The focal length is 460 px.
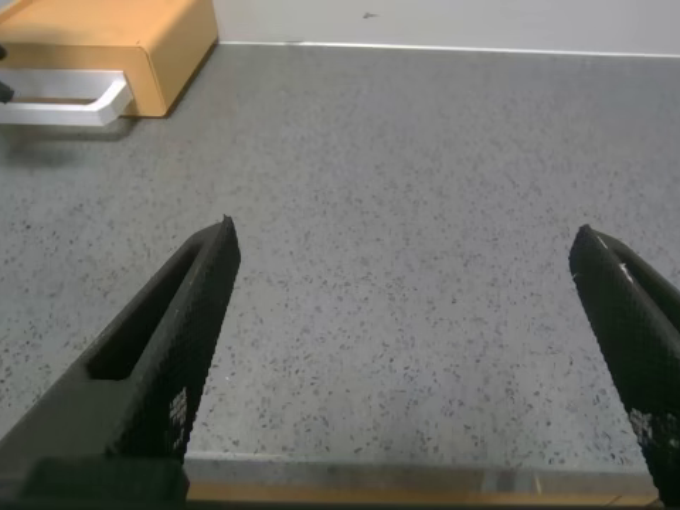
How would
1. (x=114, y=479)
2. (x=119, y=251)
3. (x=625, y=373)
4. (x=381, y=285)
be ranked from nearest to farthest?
(x=114, y=479), (x=625, y=373), (x=381, y=285), (x=119, y=251)

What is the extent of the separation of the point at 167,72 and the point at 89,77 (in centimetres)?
7.5

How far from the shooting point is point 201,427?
0.26 metres

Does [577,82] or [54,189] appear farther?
[577,82]

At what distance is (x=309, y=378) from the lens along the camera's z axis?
0.916 ft

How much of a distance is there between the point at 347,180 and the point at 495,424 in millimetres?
238

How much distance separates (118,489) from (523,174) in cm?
40.8

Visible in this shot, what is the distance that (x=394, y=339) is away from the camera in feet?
0.97

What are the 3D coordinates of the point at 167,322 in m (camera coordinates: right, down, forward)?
(-0.031, 0.012, 0.086)

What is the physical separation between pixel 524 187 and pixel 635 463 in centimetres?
23.5

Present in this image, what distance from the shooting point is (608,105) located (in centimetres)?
48.3

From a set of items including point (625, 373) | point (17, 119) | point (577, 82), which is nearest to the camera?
point (625, 373)

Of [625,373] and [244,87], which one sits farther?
[244,87]

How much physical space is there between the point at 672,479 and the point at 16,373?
1.121 feet

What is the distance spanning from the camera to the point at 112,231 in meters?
0.38

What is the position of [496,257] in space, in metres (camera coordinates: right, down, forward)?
(0.118, 0.002, 0.339)

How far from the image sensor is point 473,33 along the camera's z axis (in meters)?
0.57

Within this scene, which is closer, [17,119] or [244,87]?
[17,119]

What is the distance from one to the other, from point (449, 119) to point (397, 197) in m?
0.14

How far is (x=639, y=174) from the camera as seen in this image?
0.40 m

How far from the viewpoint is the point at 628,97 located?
497mm

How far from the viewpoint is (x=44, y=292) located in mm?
339

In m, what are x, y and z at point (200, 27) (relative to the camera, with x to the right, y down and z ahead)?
(-0.161, -0.265, 0.547)
